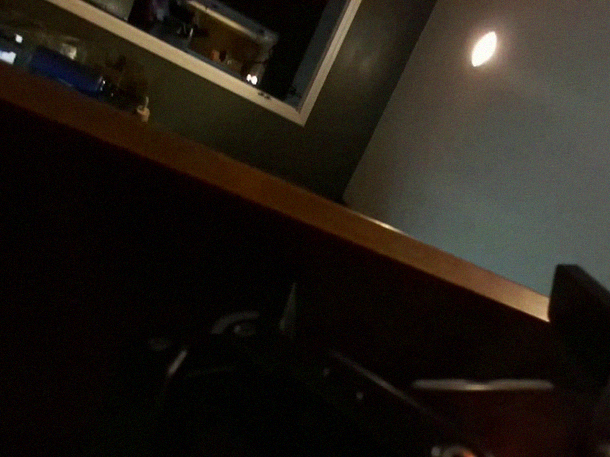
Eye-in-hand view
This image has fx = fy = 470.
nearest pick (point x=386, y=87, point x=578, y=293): point x=578, y=293
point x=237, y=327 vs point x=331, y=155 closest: point x=237, y=327
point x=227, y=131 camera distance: 2.06 m
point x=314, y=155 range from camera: 2.19 m
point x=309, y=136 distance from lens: 2.15 m
